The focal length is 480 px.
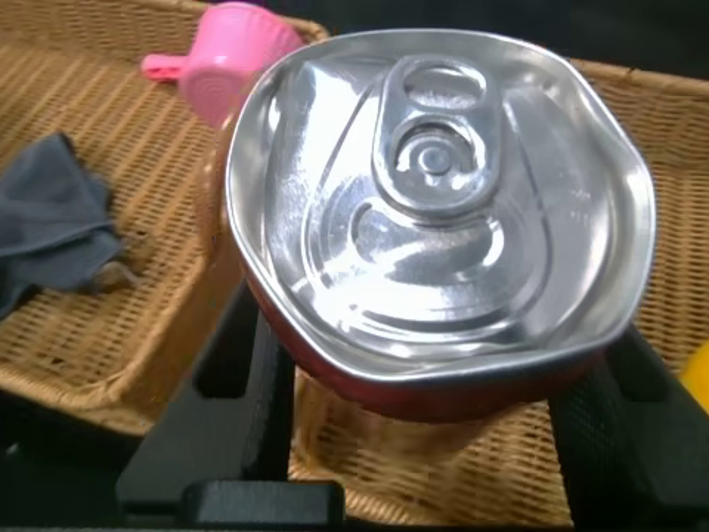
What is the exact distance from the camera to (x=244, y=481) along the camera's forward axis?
0.072 meters

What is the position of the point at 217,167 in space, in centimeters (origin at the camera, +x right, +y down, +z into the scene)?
(-6.3, -4.5, 22.6)

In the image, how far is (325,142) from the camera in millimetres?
84

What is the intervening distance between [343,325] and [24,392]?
0.238 meters

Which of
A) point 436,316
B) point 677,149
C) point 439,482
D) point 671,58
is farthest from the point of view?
point 671,58

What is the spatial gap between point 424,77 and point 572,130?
0.028m

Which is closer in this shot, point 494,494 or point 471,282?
point 471,282

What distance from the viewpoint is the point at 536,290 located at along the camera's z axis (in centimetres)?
7.3

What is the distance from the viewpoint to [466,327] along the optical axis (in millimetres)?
71

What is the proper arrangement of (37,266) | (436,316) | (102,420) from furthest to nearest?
(37,266) > (102,420) > (436,316)

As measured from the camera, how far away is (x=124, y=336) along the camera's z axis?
31.0 cm

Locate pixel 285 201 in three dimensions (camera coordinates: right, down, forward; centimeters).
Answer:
(-1.1, -1.1, 8.0)

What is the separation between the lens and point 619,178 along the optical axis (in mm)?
79

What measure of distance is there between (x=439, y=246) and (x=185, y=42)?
1.310 feet

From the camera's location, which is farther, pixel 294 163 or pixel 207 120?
pixel 207 120

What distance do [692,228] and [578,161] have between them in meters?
0.300

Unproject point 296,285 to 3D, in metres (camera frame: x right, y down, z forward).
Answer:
(-0.009, 0.003, 0.074)

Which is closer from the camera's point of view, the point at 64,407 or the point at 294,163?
the point at 294,163

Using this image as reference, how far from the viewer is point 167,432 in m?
0.081

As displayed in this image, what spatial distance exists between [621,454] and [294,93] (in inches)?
3.33

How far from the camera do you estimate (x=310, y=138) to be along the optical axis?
85 millimetres

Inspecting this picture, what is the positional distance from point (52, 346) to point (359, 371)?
1.018 ft

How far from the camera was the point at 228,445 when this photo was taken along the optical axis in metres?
0.079
